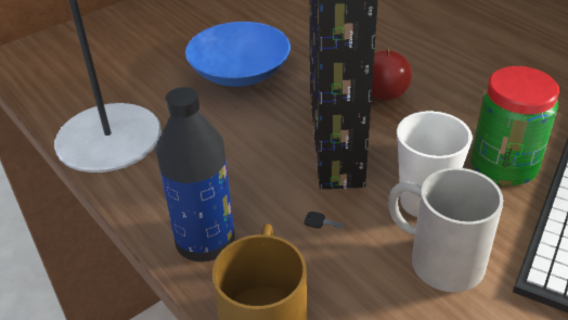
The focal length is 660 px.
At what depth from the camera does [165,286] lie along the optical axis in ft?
2.268

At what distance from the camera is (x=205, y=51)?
39.20 inches

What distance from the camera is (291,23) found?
108.7 centimetres

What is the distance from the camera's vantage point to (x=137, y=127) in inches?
34.65

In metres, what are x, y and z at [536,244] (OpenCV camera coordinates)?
(0.265, 0.089, 0.700)

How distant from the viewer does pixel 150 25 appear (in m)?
1.096

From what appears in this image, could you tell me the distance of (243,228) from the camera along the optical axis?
749mm

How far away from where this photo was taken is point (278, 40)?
99.2cm

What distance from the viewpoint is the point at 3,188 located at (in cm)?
199.5

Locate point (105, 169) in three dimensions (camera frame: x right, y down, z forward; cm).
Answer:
(-22.1, 1.2, 82.2)

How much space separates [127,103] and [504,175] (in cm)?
50.7

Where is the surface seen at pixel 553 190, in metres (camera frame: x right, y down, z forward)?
(0.308, 0.035, 0.759)

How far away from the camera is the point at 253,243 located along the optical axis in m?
0.637
